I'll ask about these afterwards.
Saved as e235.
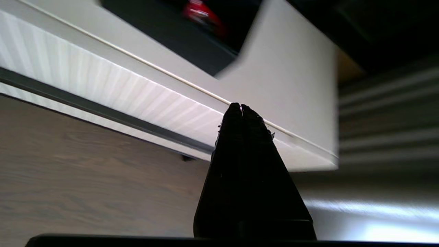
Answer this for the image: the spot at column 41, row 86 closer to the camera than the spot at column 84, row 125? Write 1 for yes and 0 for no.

1

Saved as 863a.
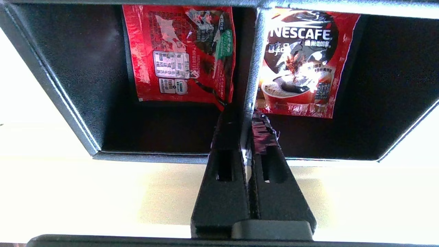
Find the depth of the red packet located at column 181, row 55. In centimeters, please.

Around 17.4 cm

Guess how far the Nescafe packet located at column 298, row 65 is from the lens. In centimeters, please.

Around 17.8 cm

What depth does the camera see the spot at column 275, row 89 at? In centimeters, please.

Around 18.7 cm

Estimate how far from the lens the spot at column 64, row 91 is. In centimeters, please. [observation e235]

Around 33.1 cm

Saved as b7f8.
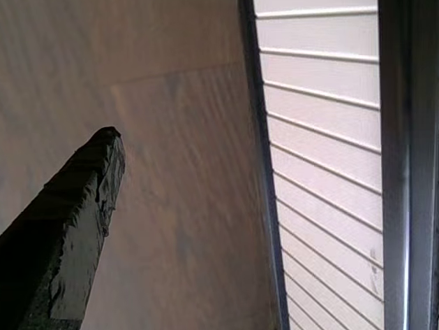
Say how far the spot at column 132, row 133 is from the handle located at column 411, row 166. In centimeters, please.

Around 25.3 cm

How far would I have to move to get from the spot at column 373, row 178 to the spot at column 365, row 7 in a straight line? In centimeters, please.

Around 7.3 cm

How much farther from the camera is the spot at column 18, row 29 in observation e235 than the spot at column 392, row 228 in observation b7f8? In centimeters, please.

3.0 cm

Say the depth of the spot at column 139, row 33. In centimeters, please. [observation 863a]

Around 16.6 cm

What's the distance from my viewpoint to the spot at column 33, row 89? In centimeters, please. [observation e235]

Around 32.1 cm

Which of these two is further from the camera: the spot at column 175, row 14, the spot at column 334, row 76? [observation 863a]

The spot at column 334, row 76

